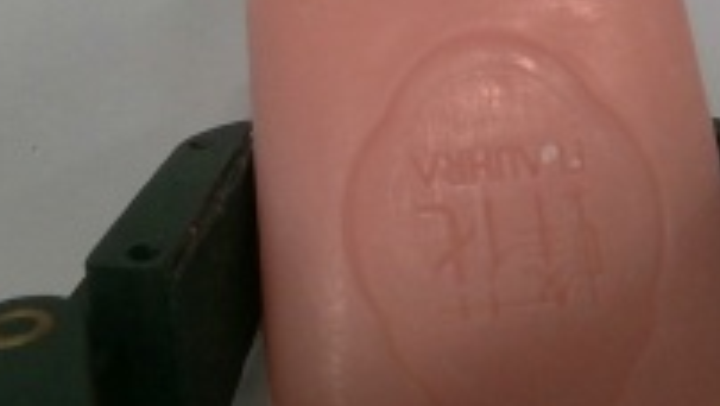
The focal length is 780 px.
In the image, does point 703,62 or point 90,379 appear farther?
point 703,62

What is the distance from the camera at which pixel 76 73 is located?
0.115 metres

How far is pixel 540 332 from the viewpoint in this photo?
7.4 cm

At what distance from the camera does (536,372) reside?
7.4cm

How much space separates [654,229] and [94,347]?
0.053 metres

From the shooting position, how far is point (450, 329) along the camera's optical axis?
7.4 cm

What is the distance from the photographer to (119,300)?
0.068 meters

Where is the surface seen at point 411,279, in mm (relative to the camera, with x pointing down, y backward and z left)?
(7, -75, -5)

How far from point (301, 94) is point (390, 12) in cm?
1.3

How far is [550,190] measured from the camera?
7.6 cm

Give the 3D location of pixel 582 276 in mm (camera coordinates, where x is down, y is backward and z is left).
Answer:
(7, -75, -22)

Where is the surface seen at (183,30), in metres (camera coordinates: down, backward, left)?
(-0.026, -0.116, 0.026)

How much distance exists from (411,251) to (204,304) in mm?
20

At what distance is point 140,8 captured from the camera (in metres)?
0.116

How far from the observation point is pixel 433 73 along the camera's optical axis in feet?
0.255

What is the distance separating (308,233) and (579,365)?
2.9 centimetres

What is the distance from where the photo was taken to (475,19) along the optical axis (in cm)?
7.9

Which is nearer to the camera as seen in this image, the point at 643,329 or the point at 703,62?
the point at 643,329

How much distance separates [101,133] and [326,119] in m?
0.048
